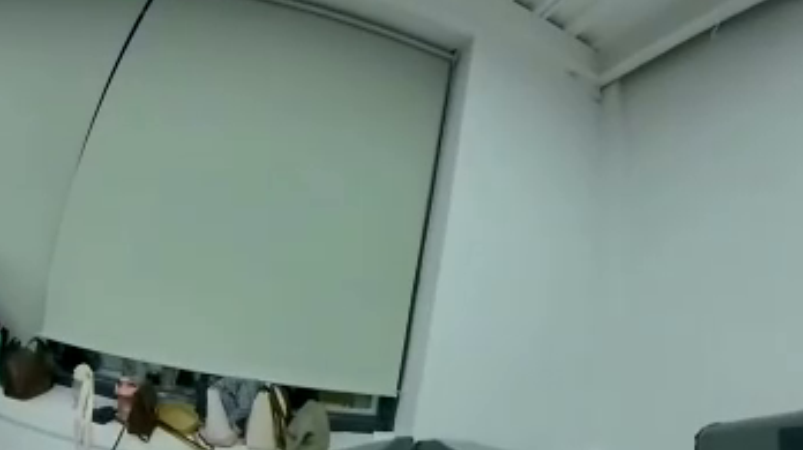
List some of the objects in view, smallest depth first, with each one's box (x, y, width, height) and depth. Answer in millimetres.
1. brown bag: [127, 383, 30, 58]; 1090 mm
2. white bag: [201, 388, 39, 60]; 1196 mm

